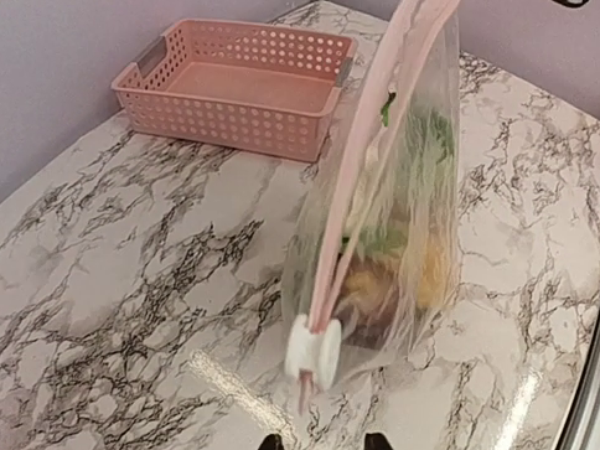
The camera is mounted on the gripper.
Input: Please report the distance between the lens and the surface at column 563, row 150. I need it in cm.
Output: 55.6 cm.
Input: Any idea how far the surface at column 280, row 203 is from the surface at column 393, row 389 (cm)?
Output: 24.0 cm.
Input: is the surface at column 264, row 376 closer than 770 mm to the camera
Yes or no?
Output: Yes.
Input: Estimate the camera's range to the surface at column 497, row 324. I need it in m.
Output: 0.384 m.
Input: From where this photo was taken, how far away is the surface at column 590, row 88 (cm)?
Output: 62.6 cm.
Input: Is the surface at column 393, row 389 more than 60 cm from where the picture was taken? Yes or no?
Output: No.
